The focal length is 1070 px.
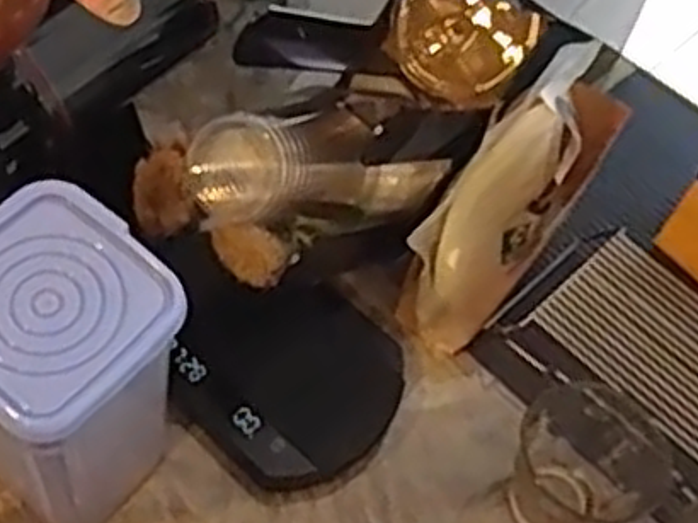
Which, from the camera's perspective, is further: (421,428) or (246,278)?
(421,428)

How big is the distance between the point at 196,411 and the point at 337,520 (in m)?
0.105

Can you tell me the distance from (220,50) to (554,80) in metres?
0.357

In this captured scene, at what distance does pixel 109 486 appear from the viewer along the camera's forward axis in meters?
0.641

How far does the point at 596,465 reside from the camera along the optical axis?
67.4 centimetres

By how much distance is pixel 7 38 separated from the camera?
0.474 m

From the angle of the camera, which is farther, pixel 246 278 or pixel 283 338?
pixel 283 338

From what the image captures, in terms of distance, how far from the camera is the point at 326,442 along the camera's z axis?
0.670 m

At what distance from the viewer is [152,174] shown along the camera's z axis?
1.895 feet

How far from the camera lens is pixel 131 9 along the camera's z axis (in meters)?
0.570

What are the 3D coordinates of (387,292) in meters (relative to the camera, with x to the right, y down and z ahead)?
(0.025, 0.020, 0.735)

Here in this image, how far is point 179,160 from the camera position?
0.575m

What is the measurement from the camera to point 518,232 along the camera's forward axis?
0.656m

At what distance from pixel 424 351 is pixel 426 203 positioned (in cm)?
10.0

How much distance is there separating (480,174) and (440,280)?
2.91 inches

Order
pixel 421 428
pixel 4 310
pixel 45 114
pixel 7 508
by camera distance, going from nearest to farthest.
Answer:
pixel 4 310, pixel 45 114, pixel 7 508, pixel 421 428

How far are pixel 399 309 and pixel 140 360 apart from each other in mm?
269

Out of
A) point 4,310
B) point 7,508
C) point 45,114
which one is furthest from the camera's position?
point 7,508

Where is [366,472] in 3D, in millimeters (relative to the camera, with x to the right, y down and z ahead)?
(9, 127, 674)

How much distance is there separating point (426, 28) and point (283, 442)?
0.281 metres

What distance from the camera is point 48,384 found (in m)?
0.480

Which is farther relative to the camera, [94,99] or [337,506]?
[337,506]

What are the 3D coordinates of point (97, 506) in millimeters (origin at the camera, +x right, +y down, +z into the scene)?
(-149, 145, 634)
